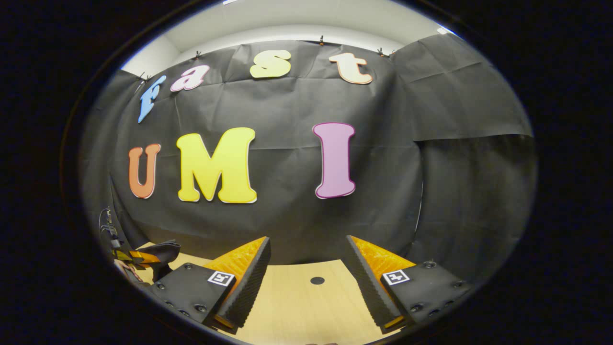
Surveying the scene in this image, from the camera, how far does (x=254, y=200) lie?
0.521m

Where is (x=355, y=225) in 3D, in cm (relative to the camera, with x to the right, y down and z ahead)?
(21.3, 24.7, 62.0)

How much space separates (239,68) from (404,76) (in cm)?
88.8

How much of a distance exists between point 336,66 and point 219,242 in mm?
1091

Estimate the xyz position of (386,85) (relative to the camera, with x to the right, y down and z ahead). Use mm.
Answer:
(412, -535, 581)

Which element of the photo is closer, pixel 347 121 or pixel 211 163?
pixel 211 163

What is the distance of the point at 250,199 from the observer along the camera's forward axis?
51.9 centimetres

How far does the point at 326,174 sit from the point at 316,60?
0.691m

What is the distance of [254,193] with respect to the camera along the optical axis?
52.2cm

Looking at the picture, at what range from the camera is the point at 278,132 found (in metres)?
0.548

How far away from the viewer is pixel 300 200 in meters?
0.548

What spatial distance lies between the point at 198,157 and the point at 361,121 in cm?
68.0

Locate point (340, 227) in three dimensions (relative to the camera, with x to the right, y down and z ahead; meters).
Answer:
(0.143, 0.246, 0.608)

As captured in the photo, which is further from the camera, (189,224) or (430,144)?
(430,144)

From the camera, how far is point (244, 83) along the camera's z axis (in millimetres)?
534

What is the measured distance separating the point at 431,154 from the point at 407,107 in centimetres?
30.1

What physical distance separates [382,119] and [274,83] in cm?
52.7

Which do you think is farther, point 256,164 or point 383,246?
point 383,246

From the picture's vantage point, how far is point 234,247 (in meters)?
0.521

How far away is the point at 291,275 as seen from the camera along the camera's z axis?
0.515 m

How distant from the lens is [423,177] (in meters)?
0.600
